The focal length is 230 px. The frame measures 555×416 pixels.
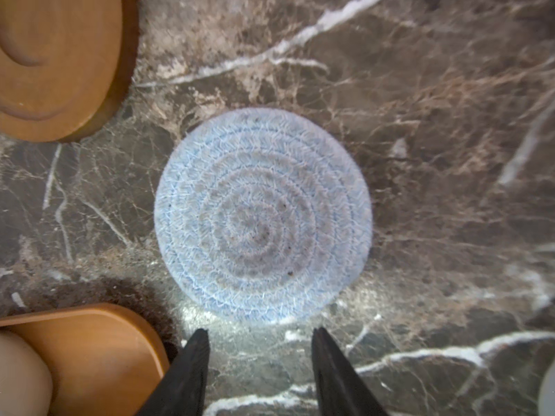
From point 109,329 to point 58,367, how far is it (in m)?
0.057

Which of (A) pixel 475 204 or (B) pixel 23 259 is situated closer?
(A) pixel 475 204

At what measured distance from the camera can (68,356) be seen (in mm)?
146

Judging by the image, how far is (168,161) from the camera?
114 millimetres

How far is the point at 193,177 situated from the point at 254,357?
104 millimetres

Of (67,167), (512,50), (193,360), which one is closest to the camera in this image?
(193,360)

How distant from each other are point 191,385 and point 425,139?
0.127 metres

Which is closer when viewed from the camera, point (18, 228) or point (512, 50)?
point (512, 50)

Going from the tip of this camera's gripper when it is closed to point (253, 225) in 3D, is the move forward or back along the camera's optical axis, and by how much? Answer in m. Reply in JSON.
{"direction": "forward", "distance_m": 0.023}

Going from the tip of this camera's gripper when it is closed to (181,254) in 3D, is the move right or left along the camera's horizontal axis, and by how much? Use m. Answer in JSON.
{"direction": "left", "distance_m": 0.044}

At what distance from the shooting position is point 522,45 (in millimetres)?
100

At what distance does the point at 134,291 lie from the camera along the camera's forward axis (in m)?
0.136

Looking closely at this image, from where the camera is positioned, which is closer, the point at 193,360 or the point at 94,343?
the point at 193,360

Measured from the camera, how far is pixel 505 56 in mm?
101

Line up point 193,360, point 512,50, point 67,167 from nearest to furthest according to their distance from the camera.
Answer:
point 193,360 → point 512,50 → point 67,167

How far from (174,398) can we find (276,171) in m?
0.086

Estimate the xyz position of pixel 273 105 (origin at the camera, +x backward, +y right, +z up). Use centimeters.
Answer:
(-11.1, -0.2, 4.5)

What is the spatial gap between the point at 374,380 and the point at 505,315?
0.070 m

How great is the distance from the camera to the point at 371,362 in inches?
5.17

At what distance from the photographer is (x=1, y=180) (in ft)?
0.426

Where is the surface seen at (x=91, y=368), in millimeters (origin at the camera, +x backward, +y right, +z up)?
(-145, -124, -100)

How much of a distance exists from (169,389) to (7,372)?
0.508 ft

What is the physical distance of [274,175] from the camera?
0.112 metres

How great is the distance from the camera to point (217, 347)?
5.45 inches

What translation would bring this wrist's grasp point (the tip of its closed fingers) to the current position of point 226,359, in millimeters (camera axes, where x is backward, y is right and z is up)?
(-45, -23, -35)

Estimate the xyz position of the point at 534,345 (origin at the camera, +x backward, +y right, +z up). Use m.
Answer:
(-0.122, 0.122, -0.062)

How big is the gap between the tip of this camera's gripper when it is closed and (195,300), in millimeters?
50
